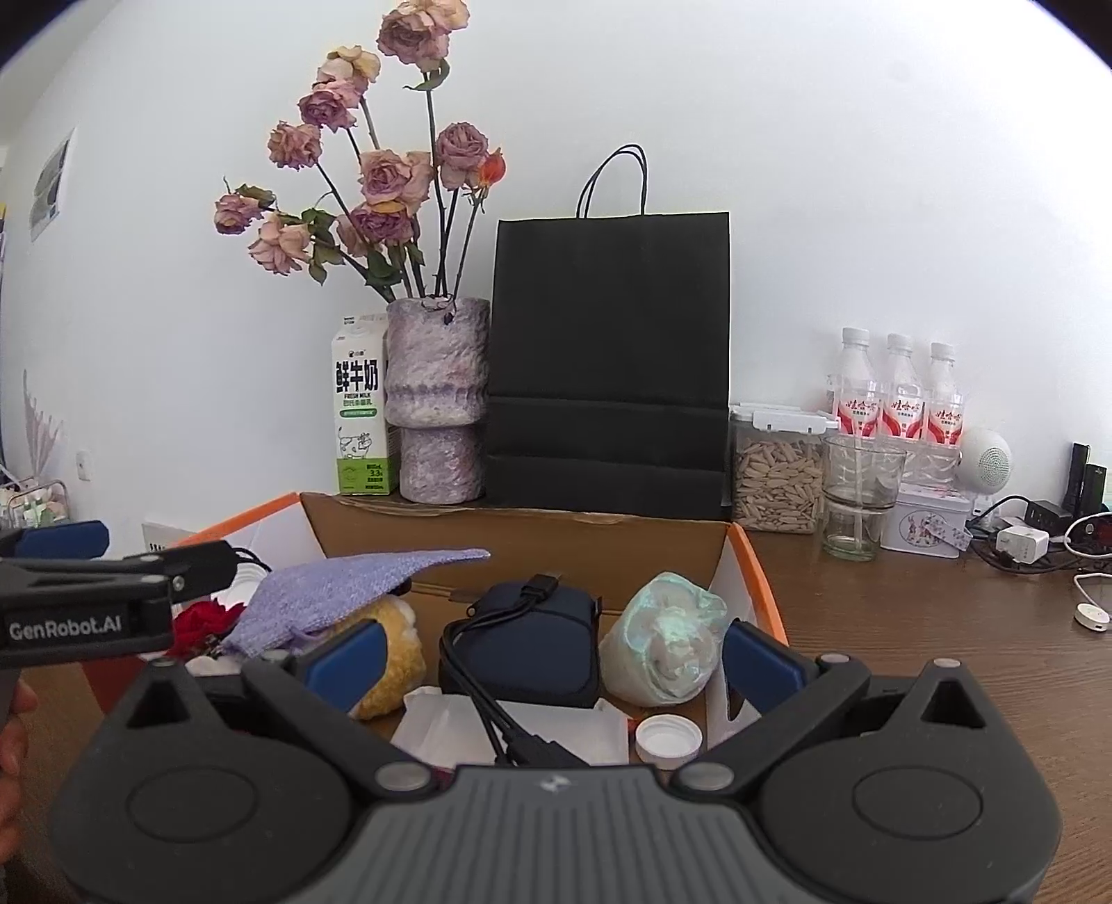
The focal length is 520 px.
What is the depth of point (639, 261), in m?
0.48
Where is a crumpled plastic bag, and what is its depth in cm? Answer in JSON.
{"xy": [663, 642], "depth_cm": 22.5}
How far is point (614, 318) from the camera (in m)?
0.50
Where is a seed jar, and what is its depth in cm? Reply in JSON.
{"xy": [778, 479], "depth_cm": 49.4}
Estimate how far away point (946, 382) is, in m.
0.47
